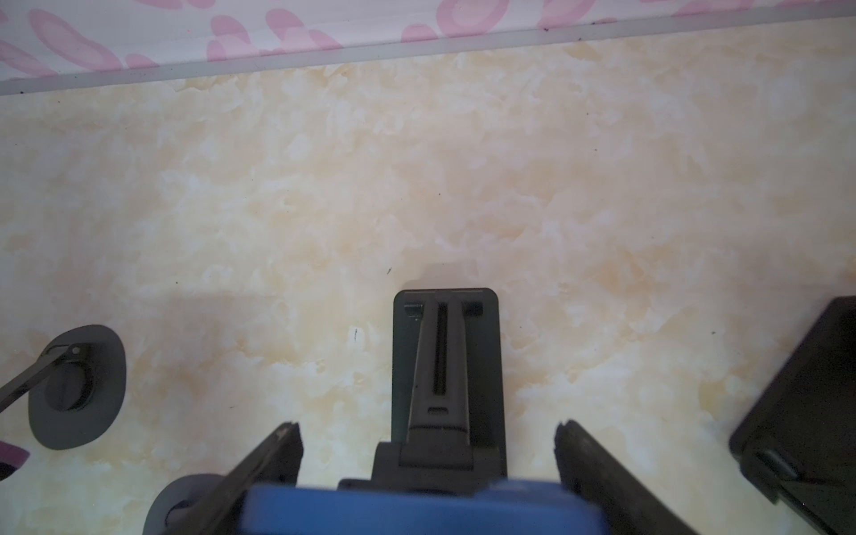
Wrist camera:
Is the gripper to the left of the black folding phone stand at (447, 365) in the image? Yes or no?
Yes.
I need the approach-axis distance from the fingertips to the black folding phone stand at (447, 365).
47 mm.
